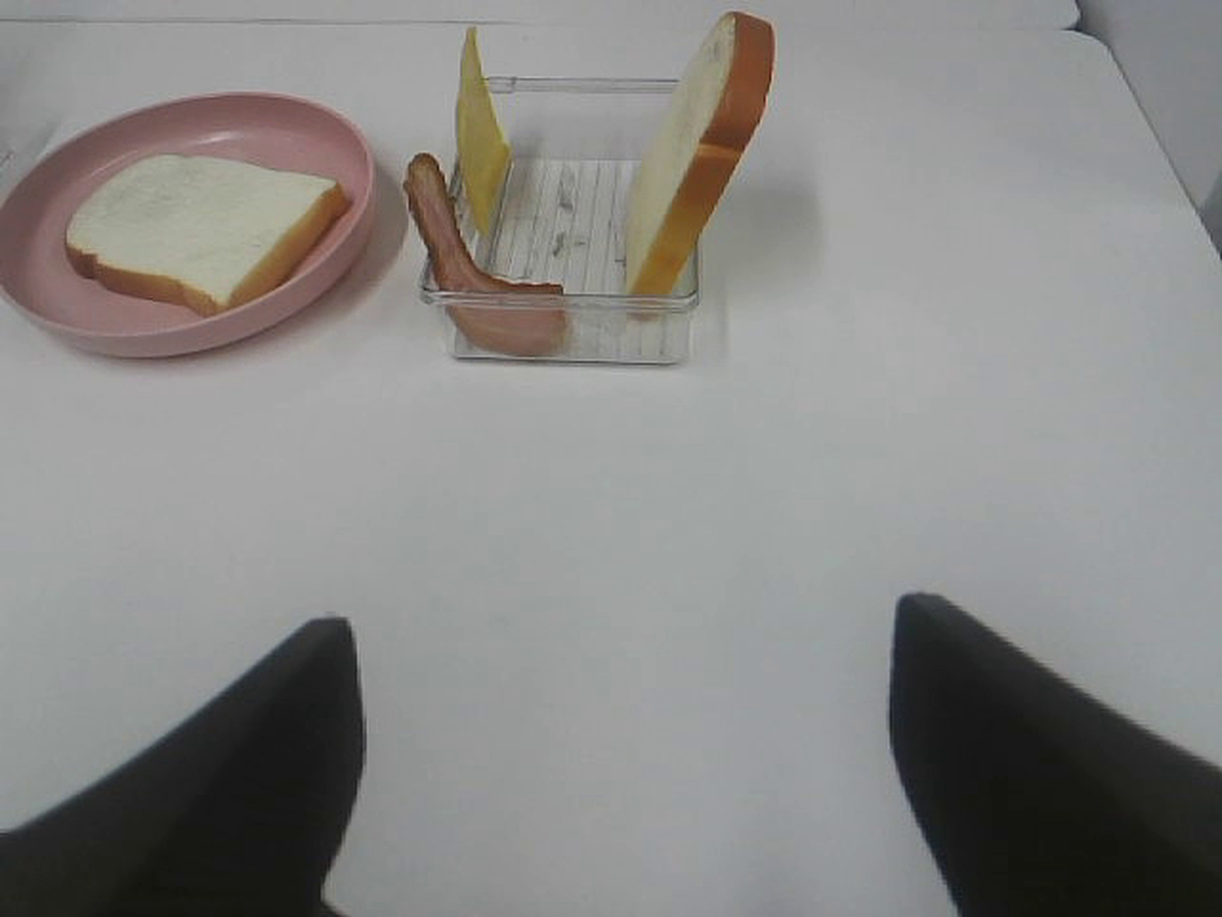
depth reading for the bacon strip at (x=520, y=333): 18 in.
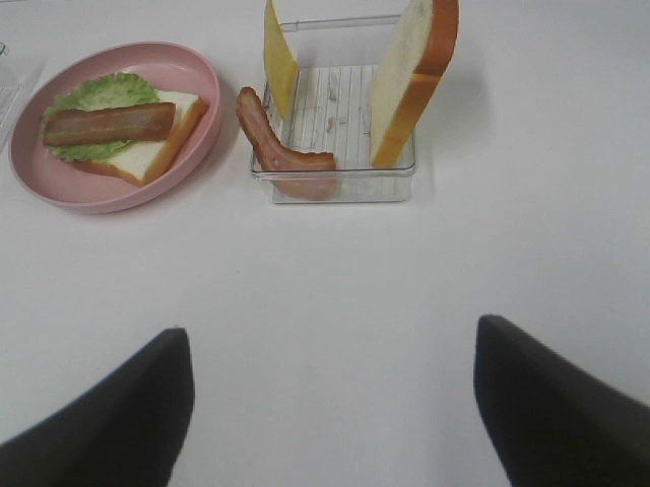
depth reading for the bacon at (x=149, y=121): 18 in.
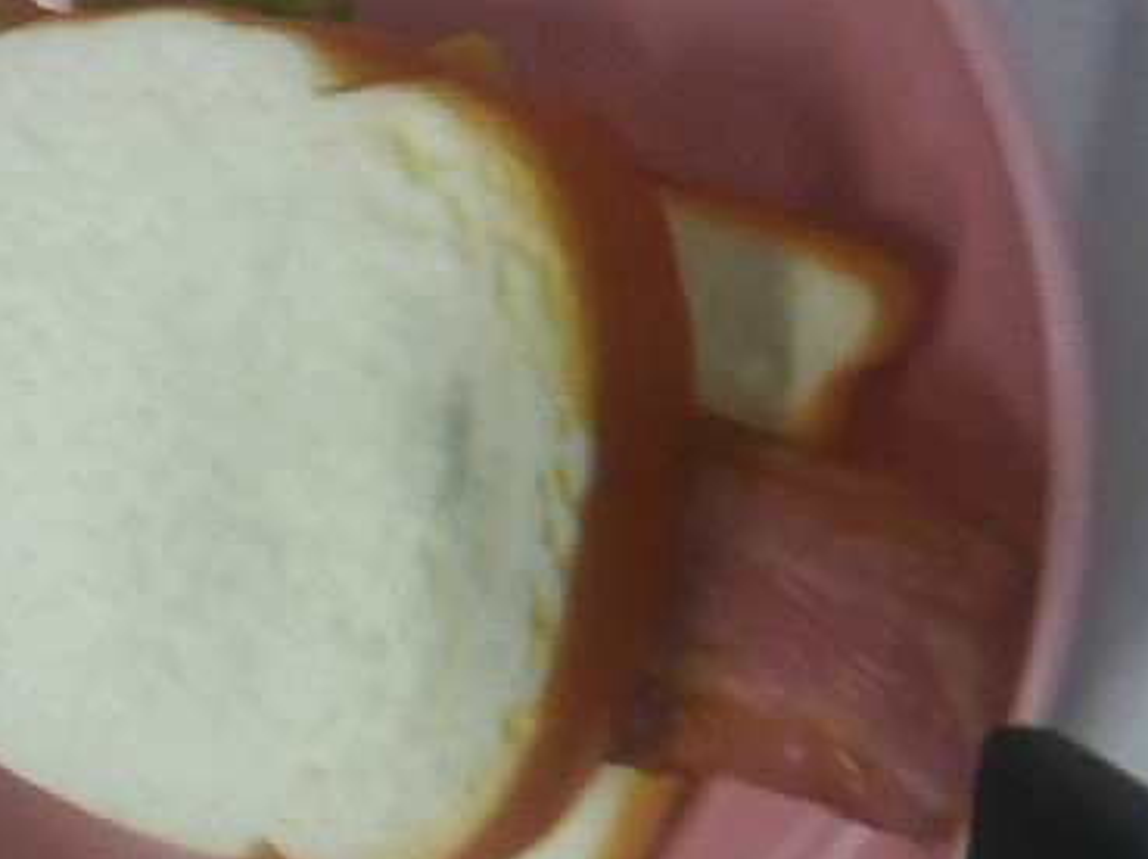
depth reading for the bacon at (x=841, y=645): 7 in.
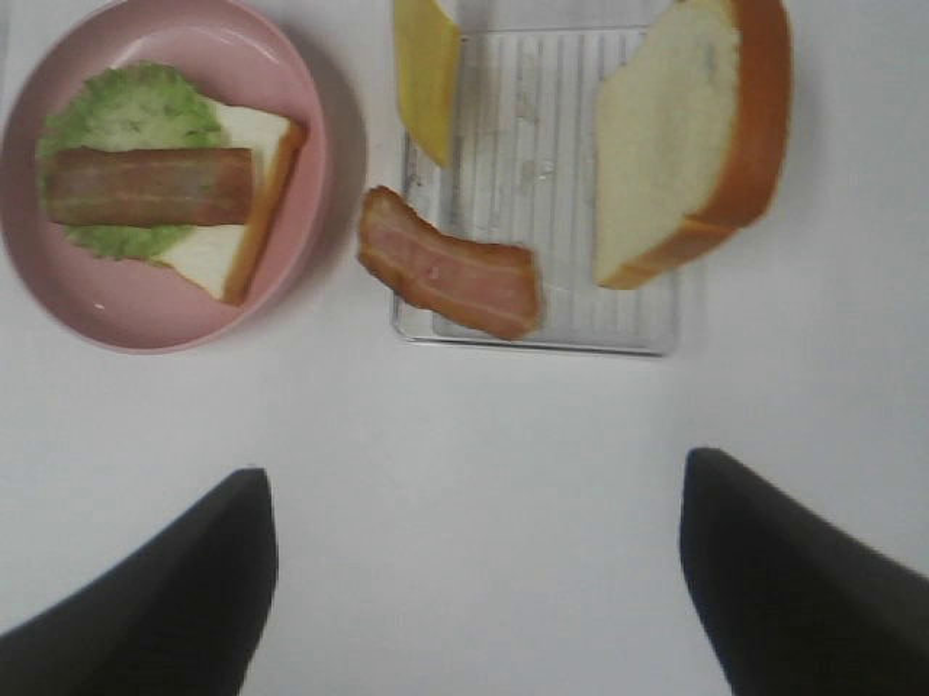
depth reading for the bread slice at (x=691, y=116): 11 in.
